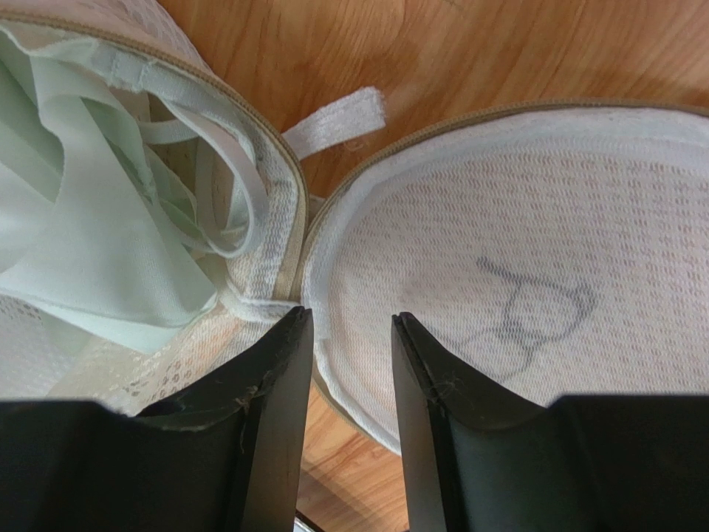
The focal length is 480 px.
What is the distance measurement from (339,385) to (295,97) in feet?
0.33

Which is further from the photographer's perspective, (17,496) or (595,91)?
(595,91)

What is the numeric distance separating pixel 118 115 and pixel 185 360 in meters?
0.09

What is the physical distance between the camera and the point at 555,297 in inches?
5.73

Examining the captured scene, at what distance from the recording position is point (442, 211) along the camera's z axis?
141 mm

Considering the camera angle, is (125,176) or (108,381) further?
(108,381)

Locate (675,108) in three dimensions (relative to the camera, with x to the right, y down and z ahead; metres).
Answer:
(0.072, -0.035, 0.106)

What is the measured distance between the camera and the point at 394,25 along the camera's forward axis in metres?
0.12

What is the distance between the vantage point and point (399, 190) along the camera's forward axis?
0.462ft

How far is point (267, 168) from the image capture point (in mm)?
134

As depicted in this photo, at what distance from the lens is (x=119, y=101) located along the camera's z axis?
117mm

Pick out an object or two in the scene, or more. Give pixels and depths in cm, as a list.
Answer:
- lid [594,244]: 13.2 cm

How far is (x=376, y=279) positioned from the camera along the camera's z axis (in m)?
0.16

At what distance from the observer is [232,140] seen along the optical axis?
0.12 meters

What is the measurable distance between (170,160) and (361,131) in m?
0.06

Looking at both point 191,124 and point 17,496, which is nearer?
point 17,496

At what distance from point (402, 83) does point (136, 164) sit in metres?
0.07

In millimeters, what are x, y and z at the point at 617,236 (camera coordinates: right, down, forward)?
(71, -8, 129)
